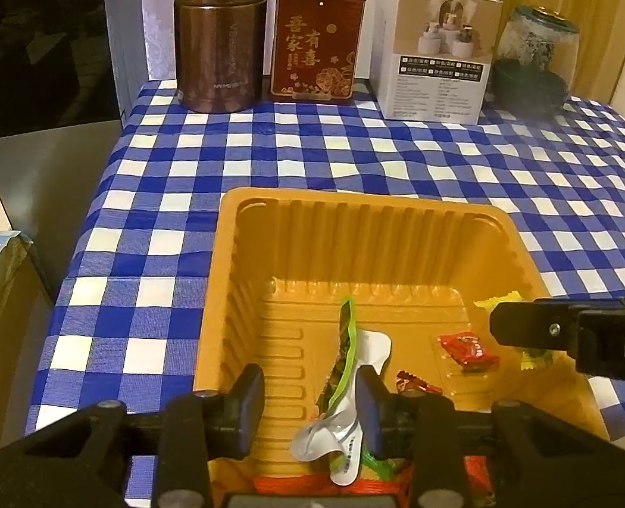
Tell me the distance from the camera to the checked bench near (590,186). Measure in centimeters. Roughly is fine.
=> 49 cm
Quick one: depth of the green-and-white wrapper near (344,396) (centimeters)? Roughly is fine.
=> 24 cm
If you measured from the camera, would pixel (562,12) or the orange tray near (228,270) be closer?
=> The orange tray near (228,270)
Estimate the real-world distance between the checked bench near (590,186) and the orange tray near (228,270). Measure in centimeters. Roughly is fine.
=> 48 cm
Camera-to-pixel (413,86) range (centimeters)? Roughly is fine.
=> 52 cm
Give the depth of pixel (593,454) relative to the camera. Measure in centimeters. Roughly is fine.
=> 6 cm
